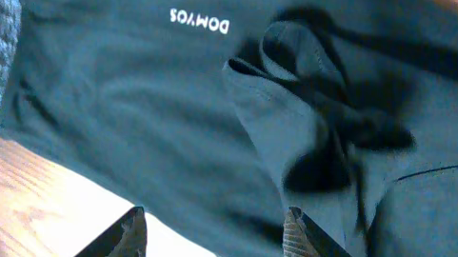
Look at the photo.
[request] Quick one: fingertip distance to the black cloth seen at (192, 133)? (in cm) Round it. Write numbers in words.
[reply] twelve centimetres
